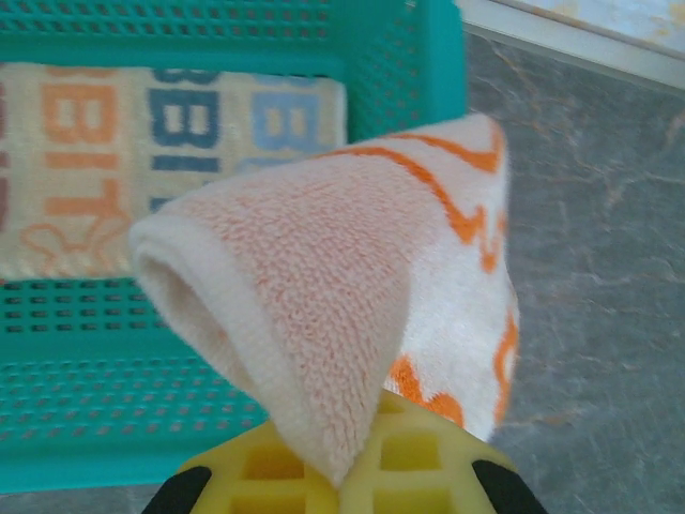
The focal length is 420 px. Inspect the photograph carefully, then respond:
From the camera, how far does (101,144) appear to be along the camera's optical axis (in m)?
0.25

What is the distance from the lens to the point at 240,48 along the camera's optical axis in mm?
270

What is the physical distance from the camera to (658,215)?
304mm

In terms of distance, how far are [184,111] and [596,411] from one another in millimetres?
345

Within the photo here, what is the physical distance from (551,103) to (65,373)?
14.21 inches

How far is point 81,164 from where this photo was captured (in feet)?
0.82

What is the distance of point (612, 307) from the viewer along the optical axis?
300 millimetres

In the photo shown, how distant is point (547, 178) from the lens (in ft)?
0.98

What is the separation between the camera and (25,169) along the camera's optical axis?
24.6 centimetres

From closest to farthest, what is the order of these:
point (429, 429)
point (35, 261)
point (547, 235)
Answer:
point (429, 429) < point (35, 261) < point (547, 235)

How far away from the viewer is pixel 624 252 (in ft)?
0.99

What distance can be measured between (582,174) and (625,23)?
4.49 inches

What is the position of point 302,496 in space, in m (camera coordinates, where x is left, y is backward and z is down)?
(0.005, -0.060, 0.034)

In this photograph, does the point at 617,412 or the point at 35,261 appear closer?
the point at 35,261

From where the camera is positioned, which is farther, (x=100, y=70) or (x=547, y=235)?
(x=547, y=235)

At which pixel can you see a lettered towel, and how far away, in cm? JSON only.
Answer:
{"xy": [162, 161], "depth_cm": 25.2}

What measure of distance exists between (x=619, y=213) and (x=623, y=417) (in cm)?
14.7

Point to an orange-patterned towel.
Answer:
(353, 269)

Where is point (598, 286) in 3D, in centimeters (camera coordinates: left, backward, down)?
(-18.8, -30.0, 2.0)
